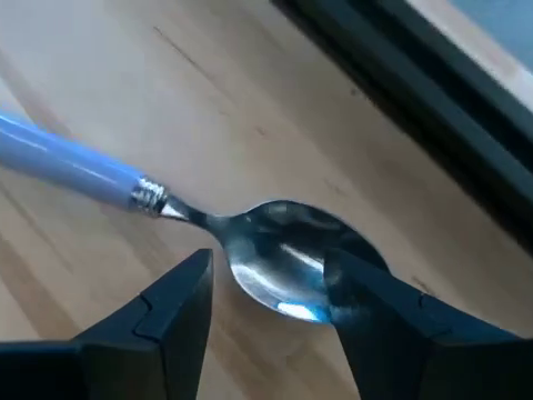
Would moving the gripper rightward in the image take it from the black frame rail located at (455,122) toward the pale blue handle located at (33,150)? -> no
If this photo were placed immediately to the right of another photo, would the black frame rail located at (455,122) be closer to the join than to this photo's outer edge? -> no
